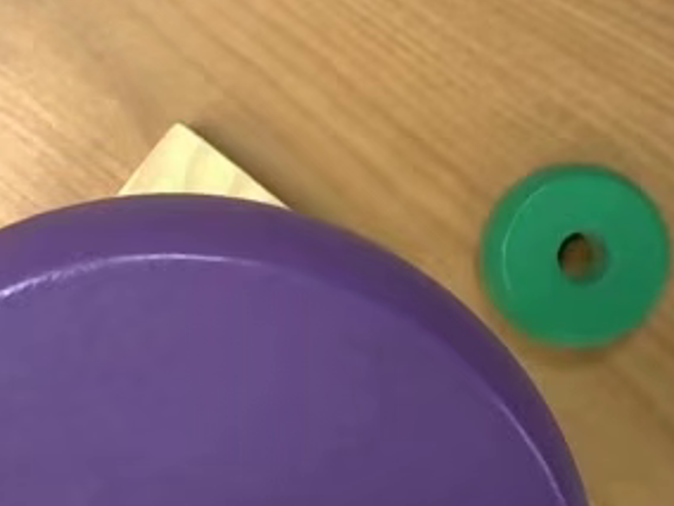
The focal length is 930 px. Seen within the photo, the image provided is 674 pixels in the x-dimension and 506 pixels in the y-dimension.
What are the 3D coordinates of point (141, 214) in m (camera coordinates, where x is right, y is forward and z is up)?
(-0.016, 0.075, 0.003)

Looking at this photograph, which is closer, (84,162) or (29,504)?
(29,504)

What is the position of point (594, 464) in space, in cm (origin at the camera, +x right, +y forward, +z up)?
(8.5, 32.9, -7.1)

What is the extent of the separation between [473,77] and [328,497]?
25.9 centimetres

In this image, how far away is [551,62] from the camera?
0.321 metres

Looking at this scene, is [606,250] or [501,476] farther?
[606,250]

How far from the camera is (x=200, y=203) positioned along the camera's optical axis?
0.079 m

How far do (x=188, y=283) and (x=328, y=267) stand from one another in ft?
0.037

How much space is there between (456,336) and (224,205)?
0.072ft

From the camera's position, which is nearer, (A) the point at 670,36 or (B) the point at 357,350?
(B) the point at 357,350

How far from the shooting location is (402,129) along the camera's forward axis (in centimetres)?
31.6

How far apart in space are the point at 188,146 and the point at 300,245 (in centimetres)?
22.0

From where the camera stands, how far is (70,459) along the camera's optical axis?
72 mm

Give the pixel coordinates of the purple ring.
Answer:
(167, 397)

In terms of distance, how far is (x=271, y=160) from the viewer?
31.1 centimetres

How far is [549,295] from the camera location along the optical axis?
30.4cm

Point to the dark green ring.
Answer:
(577,255)

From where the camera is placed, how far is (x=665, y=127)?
327mm

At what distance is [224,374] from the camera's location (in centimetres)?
7.2
